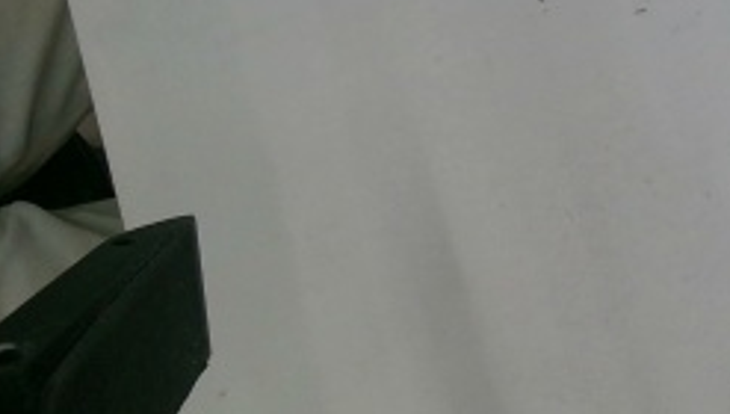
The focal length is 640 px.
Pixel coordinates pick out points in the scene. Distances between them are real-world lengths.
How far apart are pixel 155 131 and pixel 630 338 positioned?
20.3cm

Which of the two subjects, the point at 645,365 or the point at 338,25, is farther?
the point at 338,25

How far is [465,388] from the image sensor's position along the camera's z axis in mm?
237

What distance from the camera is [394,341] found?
24.3 centimetres

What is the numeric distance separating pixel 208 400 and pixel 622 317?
159 mm

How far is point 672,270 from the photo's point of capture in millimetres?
236

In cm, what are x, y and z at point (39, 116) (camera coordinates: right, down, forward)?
(-22.0, -6.2, 46.2)

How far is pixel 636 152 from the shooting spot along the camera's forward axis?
24.5 centimetres

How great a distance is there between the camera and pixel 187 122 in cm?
26.7

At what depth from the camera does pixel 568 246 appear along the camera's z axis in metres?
0.242

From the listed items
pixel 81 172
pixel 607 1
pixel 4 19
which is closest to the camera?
pixel 607 1

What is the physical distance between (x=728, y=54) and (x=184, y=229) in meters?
0.243

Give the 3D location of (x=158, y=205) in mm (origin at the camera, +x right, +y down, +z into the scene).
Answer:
(-80, -1, 262)

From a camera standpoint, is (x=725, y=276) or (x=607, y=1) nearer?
(x=725, y=276)

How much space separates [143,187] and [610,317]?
189mm

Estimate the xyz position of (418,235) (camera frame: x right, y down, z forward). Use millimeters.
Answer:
(21, 11, 249)

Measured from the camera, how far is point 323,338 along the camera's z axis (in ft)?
0.807

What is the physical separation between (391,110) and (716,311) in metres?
0.148

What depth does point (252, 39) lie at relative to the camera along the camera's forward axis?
27.0 centimetres

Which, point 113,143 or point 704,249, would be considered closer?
point 704,249

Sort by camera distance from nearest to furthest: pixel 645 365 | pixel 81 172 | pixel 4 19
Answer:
pixel 645 365 → pixel 4 19 → pixel 81 172

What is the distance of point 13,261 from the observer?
0.400 meters

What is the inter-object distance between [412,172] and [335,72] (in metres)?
0.052
